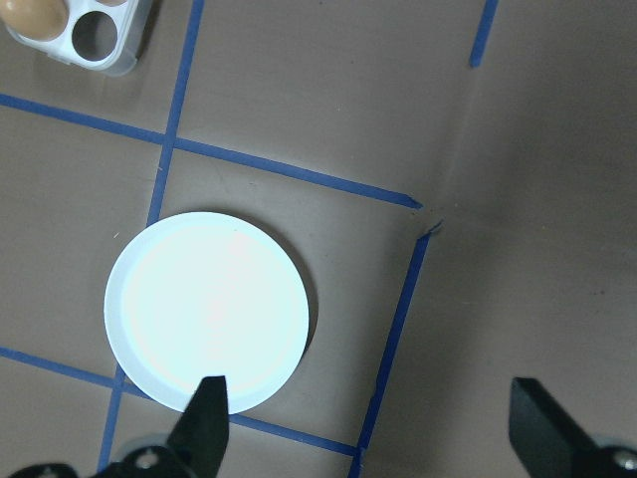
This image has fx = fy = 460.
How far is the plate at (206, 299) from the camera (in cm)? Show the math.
Actual size: about 18.4 cm
Edge pixels: (105, 312), (308, 312)
Size in pixels = 308 - 105 = 203 px
Distance = focal length * actual size / size in pixels = 460 * 18.4 / 203 = 41.7 cm
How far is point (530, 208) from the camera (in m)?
0.386
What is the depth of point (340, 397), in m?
0.419
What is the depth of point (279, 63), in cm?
39.0
